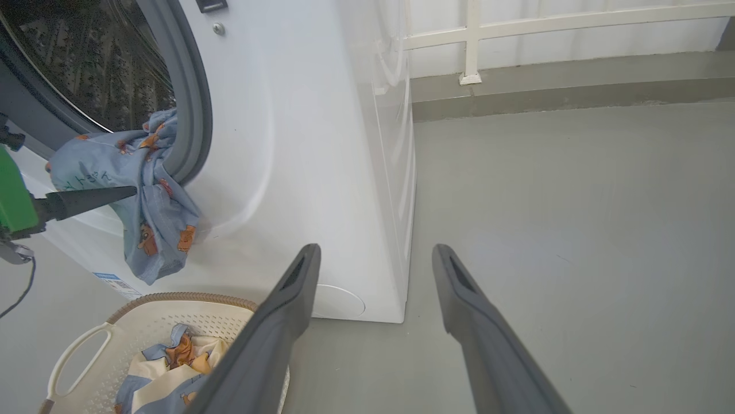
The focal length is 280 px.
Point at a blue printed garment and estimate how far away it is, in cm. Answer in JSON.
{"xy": [103, 160], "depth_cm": 29.4}
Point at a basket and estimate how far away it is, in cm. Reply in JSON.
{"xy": [215, 315], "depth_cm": 41.3}
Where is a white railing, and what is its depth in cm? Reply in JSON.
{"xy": [475, 32], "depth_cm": 80.9}
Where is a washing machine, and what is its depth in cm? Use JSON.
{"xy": [279, 72], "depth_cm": 19.3}
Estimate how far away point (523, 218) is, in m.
0.55
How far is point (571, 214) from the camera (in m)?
0.53
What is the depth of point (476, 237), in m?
0.54
